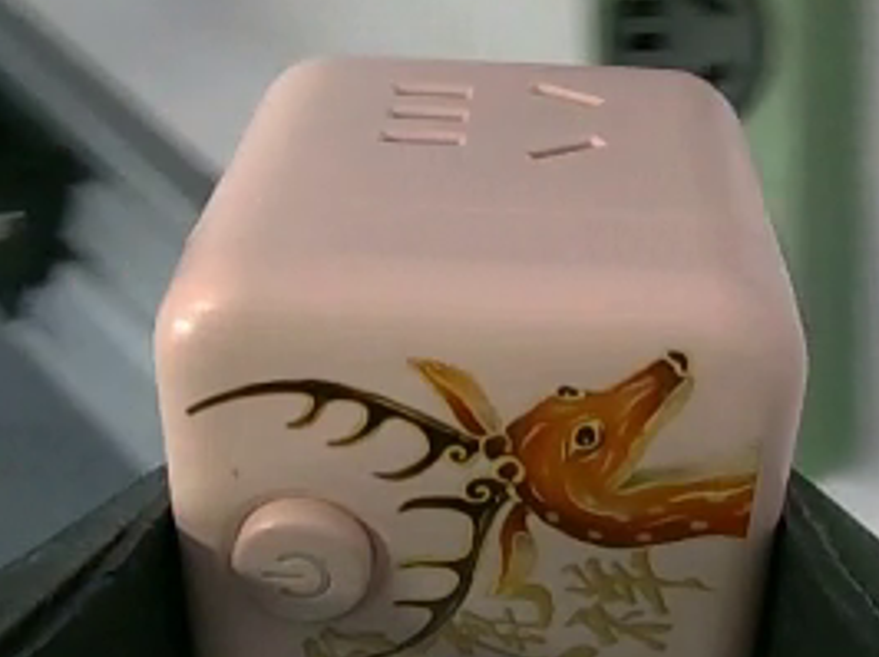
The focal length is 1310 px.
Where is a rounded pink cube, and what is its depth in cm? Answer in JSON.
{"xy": [484, 364], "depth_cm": 10.8}
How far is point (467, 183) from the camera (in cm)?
12.2
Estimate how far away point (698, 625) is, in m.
0.123
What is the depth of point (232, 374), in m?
0.110
